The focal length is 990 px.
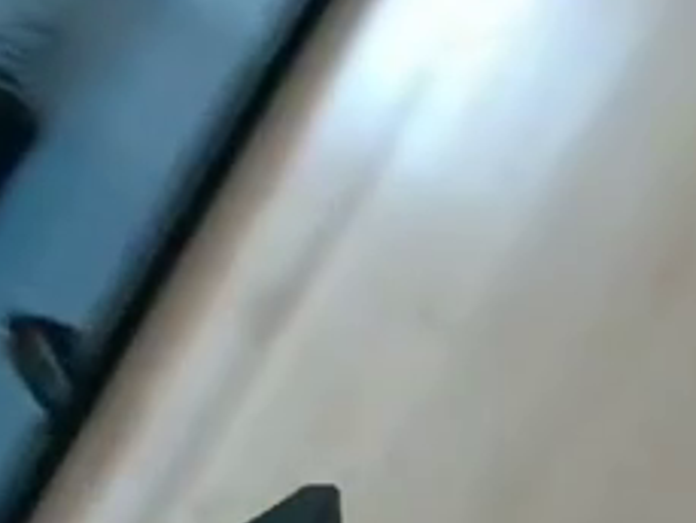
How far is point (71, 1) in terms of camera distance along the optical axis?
313.7cm

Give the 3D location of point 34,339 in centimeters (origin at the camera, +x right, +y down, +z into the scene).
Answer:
(-15.9, 4.1, 52.6)

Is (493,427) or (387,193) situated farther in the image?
(387,193)

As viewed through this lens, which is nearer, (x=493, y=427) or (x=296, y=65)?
(x=493, y=427)

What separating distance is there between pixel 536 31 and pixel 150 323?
0.24 m

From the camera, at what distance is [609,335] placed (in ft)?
1.05

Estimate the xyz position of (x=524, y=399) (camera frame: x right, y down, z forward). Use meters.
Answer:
(0.061, 0.048, 0.332)

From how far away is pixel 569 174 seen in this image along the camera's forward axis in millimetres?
360

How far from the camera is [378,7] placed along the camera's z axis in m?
0.48

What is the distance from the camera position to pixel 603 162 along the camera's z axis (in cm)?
35.2

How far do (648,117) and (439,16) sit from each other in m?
0.14

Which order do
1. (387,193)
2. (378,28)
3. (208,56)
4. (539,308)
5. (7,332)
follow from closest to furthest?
(539,308)
(387,193)
(378,28)
(7,332)
(208,56)

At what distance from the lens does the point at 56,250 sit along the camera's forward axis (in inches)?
101.18

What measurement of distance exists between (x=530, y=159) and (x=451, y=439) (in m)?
0.11

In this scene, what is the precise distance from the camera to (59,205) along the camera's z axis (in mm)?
2658

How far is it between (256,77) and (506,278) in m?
0.20

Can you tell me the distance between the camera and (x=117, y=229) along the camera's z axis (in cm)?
241.1

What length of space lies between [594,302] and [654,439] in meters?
0.06

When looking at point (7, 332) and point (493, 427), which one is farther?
point (7, 332)

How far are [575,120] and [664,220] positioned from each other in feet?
0.21

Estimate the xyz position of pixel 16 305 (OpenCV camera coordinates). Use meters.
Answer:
(-0.820, 0.118, 2.577)

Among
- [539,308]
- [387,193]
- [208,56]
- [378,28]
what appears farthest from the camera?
[208,56]

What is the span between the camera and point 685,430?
287 millimetres
